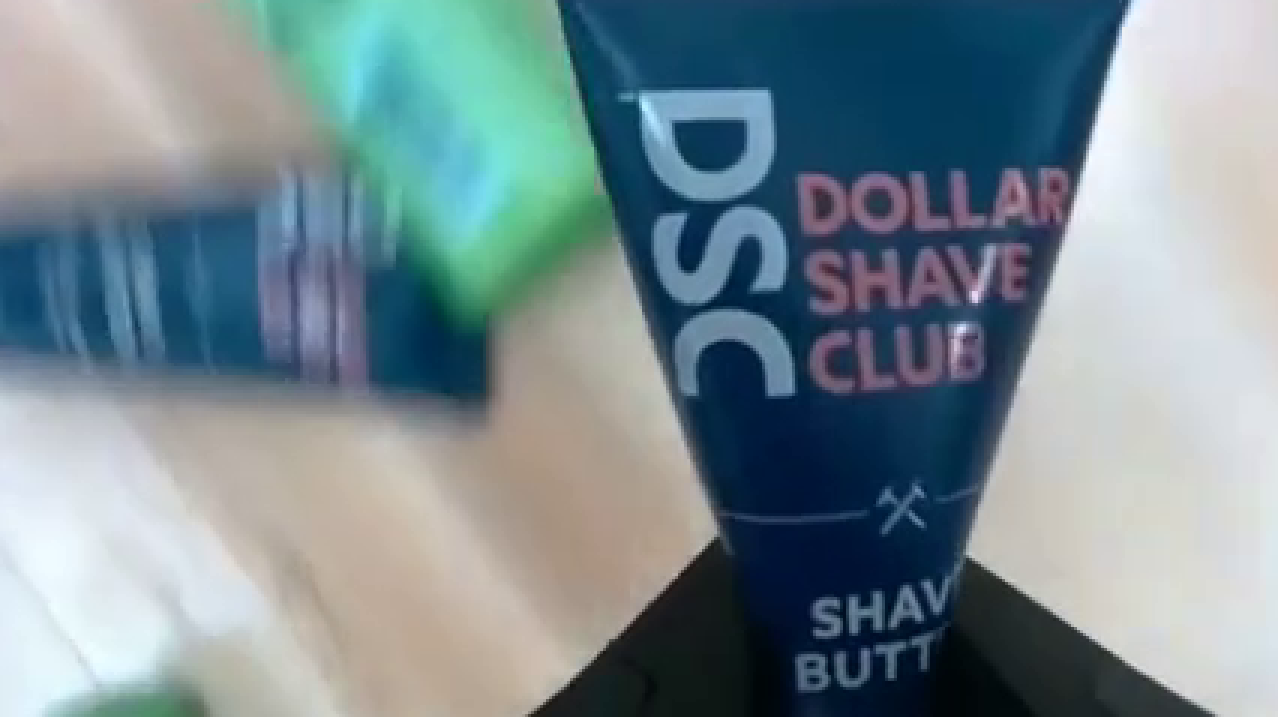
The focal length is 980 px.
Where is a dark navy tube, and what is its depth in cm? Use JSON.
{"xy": [247, 283], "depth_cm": 16.0}
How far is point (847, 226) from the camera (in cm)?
6.4
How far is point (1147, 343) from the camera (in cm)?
15.3
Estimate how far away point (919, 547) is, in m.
0.072
